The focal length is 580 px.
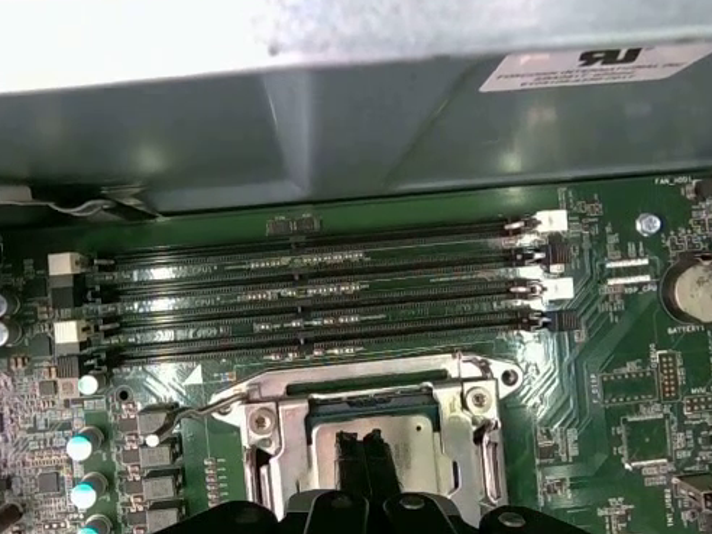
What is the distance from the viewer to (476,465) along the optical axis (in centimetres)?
18.8

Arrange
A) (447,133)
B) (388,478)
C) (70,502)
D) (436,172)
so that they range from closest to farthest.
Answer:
(447,133)
(388,478)
(436,172)
(70,502)

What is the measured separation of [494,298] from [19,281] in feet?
0.518

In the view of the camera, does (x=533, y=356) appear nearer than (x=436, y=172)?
No

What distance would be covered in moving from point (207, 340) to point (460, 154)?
0.103m

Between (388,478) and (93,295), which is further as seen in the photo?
(93,295)

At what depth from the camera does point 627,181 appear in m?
0.200

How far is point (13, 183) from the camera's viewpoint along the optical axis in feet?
0.460

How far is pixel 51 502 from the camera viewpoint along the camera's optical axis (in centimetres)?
18.4

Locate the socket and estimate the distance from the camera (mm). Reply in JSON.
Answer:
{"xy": [417, 459], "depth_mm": 185}

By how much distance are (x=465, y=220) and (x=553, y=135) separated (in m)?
0.068

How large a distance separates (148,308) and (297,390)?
56 mm

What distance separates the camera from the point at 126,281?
0.185m

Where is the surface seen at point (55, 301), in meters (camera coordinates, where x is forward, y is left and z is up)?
(0.169, 0.091, -0.010)

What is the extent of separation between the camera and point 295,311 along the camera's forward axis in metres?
0.189

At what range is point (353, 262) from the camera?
191mm

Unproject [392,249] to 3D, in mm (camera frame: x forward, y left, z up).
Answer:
(192, -12, 6)

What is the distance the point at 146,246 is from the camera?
18.8 centimetres
